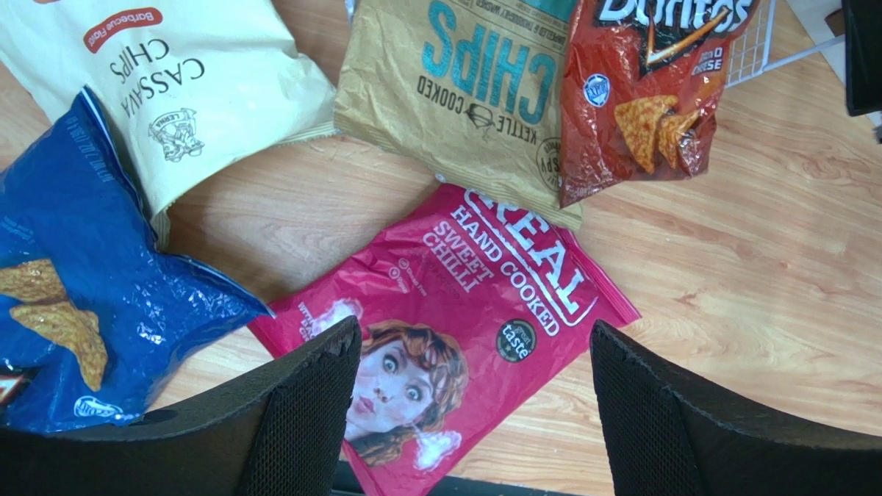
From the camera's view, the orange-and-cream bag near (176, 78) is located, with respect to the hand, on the left.
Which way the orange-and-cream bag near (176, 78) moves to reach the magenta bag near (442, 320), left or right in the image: right.
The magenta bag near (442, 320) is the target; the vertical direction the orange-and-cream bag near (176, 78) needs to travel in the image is down.
